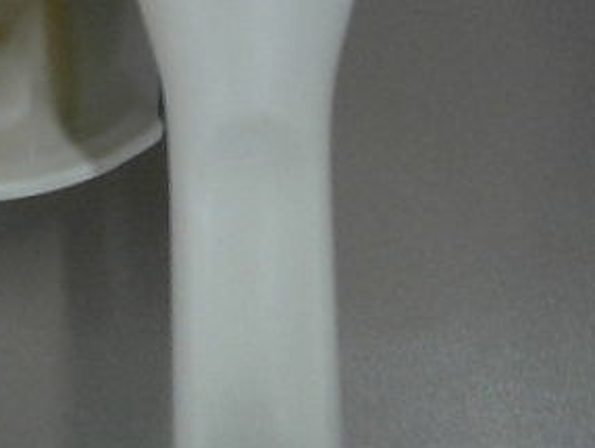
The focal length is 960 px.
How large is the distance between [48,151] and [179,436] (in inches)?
3.22

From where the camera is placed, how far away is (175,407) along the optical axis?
13.2 centimetres

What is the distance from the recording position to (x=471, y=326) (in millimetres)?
225

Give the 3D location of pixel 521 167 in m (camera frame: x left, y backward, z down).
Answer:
(-0.048, -0.214, -0.012)

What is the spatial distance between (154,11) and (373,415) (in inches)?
5.08

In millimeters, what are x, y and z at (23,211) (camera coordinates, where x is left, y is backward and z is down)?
(60, -206, -3)

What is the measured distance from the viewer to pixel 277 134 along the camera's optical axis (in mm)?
129

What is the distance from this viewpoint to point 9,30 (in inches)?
7.49

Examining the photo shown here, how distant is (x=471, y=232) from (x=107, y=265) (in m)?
0.080

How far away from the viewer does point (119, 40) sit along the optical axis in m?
0.194

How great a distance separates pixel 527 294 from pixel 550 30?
0.059 m

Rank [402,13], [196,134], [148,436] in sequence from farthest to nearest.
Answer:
[148,436] > [402,13] > [196,134]

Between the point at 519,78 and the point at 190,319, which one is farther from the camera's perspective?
the point at 519,78

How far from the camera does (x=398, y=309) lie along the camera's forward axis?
222 millimetres

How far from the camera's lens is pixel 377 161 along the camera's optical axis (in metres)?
0.211

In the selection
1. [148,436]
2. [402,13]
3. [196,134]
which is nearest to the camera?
[196,134]

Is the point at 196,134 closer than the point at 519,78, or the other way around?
the point at 196,134

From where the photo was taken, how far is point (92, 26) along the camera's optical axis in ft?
0.631

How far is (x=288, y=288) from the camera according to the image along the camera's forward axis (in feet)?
0.427

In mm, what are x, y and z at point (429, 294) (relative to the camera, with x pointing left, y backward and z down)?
(-29, -221, 16)

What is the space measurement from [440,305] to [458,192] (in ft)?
0.086

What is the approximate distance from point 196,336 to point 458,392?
11.5 cm
